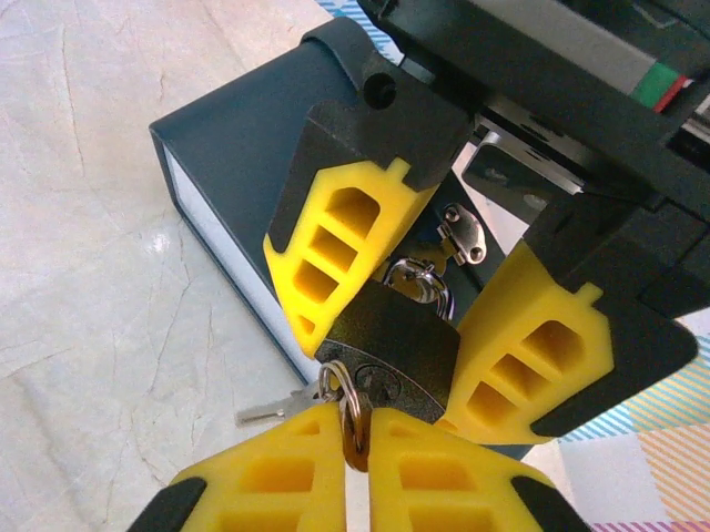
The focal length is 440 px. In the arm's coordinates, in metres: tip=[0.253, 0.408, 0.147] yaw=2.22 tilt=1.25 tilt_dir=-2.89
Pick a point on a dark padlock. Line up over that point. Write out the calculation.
Dark padlock: pixel (394, 334)
Where the gripper would land: (98, 492)
Offset right in the picture ≈ 0.003 m
Offset up in the picture ≈ 0.020 m
Picture right, in the arm's axes = (cos(yaw), sin(yaw)) = (cos(2.22), sin(2.22)) = (-0.605, 0.797)
Picture up, in the arm's axes = (-sin(yaw), cos(yaw)) = (-0.797, -0.605)
Move = offset right × picture right + offset up × picture up = 0.003 × (-0.605, 0.797) + 0.020 × (-0.797, -0.605) = (-0.018, -0.010) m
New position = tip + move = (0.253, 0.408) + (-0.018, -0.010) = (0.235, 0.398) m
Length of the move = √((-0.018)² + (-0.010)²) = 0.021 m
Lined up before the move (within 0.02 m)? 0.021 ≥ 0.02, so no
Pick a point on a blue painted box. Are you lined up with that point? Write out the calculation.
Blue painted box: pixel (239, 133)
Where the gripper would land: (98, 492)
Offset right in the picture ≈ -0.031 m, after correcting for the viewing angle (in raw pixels, the point is right of the landing spot)
Offset up in the picture ≈ 0.089 m
Picture right, in the arm's axes = (cos(yaw), sin(yaw)) = (cos(2.22), sin(2.22)) = (-0.605, 0.797)
Picture up, in the arm's axes = (-sin(yaw), cos(yaw)) = (-0.797, -0.605)
Move = offset right × picture right + offset up × picture up = -0.031 × (-0.605, 0.797) + 0.089 × (-0.797, -0.605) = (-0.052, -0.079) m
New position = tip + move = (0.253, 0.408) + (-0.052, -0.079) = (0.201, 0.329) m
Length of the move = √((-0.052)² + (-0.079)²) = 0.095 m
Lined up (within 0.02 m)? 0.095 ≥ 0.02, so no
